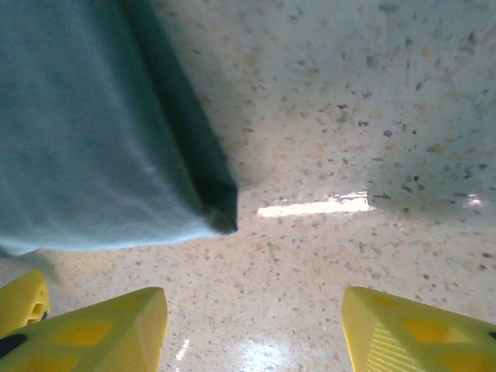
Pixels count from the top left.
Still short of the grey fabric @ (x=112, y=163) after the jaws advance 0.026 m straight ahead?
yes
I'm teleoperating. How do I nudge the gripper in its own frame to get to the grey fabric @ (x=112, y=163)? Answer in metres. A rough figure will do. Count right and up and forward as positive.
[-0.05, 0.03, 0.04]
